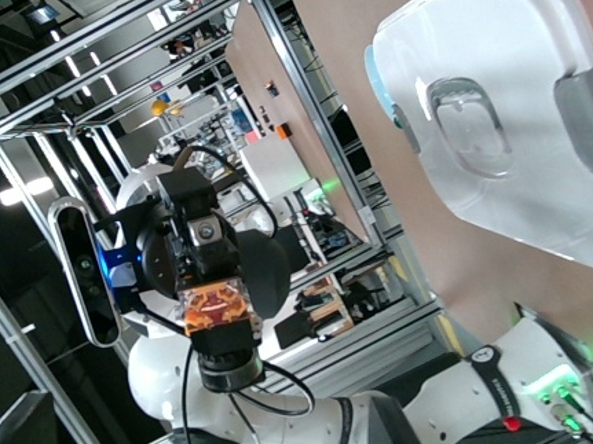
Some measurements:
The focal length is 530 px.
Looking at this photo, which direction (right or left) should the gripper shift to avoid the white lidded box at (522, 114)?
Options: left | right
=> left
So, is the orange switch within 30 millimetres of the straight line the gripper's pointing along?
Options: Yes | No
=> Yes
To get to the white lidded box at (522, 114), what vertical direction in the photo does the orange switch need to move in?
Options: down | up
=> up
